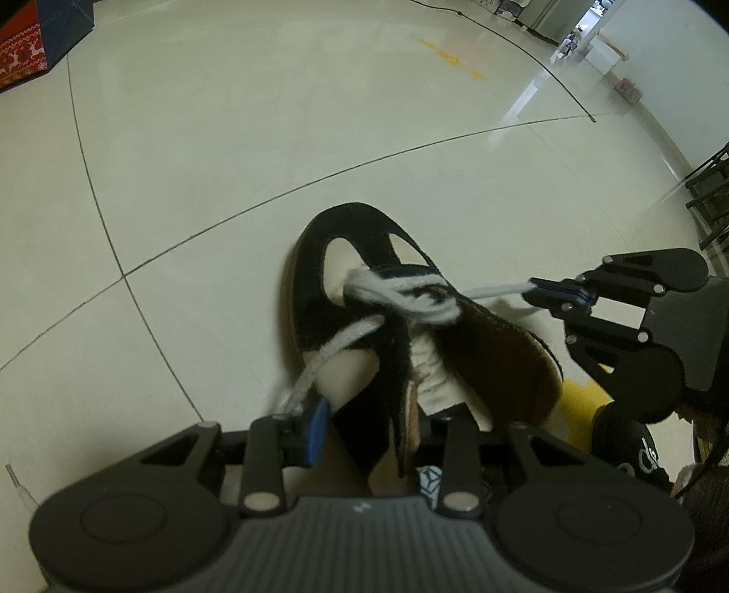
Estimate depth: the surface at (480,217). Answer in cm. Number only. 30.2
Estimate how far the surface at (540,135) lies from the surface at (359,343) in the physical scene. Answer in cm. Number only. 53.5
Checking: how far is the surface at (142,182) from my camera right now? Answer in cm. Number only. 20.8
How far are the surface at (571,366) and the surface at (359,238) from each other? Answer in cm. Number only. 23.1
Out of the surface at (359,238) and the surface at (359,343), which is closer in? surface at (359,343)
